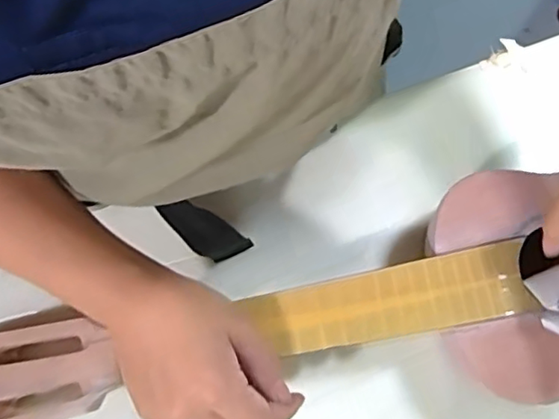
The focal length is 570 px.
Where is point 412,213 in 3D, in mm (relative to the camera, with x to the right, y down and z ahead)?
(109, 2, 457)

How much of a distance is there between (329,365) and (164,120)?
0.29 meters

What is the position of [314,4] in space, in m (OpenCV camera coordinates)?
(0.010, -0.061, 0.163)

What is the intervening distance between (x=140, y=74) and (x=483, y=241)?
0.28m

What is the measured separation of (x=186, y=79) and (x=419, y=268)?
0.25 metres

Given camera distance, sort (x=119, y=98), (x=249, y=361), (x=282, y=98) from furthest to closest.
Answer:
(x=249, y=361) → (x=282, y=98) → (x=119, y=98)

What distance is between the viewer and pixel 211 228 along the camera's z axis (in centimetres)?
40.5

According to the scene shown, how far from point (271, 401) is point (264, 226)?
14.2 centimetres

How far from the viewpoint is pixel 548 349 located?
35.3cm

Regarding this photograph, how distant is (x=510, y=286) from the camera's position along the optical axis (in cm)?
36.6

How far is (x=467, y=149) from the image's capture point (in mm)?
459

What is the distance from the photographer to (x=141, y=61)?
0.544ft

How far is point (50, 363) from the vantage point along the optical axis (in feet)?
1.38

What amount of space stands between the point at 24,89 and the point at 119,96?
0.03m

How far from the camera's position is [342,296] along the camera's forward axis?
1.260 feet

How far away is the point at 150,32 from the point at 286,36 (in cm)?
3.9

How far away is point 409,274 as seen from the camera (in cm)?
37.8

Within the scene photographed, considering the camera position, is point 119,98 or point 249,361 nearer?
point 119,98

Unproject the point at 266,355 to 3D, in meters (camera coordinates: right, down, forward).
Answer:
(-0.005, 0.086, 0.369)

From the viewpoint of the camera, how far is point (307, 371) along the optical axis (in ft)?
1.43

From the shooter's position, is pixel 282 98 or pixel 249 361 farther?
pixel 249 361

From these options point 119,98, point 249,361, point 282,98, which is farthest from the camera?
point 249,361
